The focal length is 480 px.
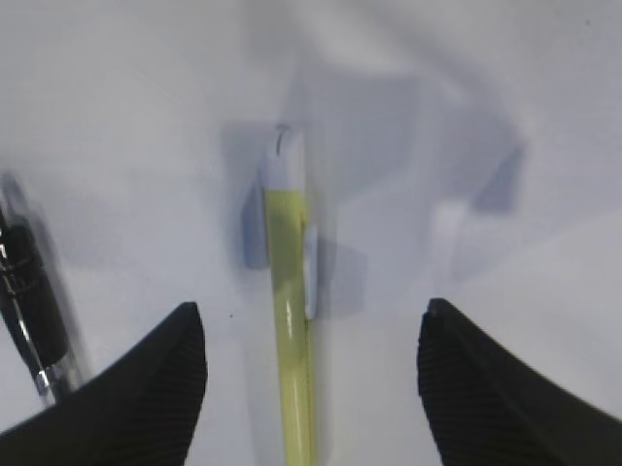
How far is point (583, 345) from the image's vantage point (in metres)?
0.14

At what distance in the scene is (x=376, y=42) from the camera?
11.1 centimetres

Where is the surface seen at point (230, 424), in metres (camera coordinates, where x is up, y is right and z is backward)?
(-0.072, -0.028, -0.164)

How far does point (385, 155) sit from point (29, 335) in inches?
4.52

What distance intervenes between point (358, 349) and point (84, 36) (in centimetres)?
11.3

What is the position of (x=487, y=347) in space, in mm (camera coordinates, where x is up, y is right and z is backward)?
(-25, 33, -92)

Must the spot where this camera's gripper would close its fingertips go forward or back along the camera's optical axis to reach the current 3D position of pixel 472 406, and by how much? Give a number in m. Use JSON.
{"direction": "back", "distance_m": 0.035}

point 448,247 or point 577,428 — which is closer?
point 577,428

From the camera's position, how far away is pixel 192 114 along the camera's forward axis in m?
0.12

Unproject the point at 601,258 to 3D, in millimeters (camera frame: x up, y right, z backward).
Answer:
(-12, 78, -130)

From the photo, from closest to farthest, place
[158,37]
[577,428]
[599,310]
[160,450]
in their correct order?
1. [577,428]
2. [160,450]
3. [158,37]
4. [599,310]

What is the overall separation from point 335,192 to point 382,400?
74 mm

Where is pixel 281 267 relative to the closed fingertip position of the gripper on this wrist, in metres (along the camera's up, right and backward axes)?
(0.012, -0.007, -0.002)

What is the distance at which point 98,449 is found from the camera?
0.207 ft

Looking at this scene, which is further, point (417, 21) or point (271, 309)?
point (271, 309)

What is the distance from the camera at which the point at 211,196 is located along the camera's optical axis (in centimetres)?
12.9

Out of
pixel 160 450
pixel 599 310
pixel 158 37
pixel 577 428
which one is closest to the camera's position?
pixel 577 428

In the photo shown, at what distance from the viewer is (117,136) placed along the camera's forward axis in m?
0.12

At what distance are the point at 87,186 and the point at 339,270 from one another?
0.239ft

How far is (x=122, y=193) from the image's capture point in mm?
131

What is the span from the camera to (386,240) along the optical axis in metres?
0.13

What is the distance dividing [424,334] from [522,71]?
6.5cm

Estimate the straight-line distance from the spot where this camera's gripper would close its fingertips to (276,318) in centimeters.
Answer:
1.4

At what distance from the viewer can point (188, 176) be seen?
0.13 meters

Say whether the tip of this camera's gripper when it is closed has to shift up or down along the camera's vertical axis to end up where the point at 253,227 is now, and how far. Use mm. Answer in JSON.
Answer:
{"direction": "up", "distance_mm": 22}

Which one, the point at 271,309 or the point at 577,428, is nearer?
the point at 577,428

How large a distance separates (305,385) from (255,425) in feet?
0.12
